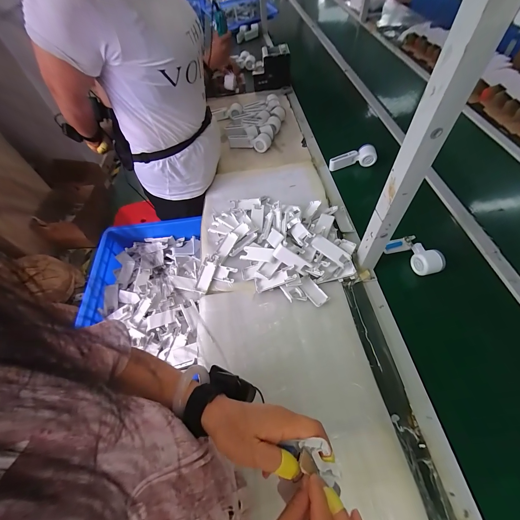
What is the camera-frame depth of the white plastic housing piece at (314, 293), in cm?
62.4
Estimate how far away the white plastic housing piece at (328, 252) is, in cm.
63.9
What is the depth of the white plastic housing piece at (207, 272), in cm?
67.3
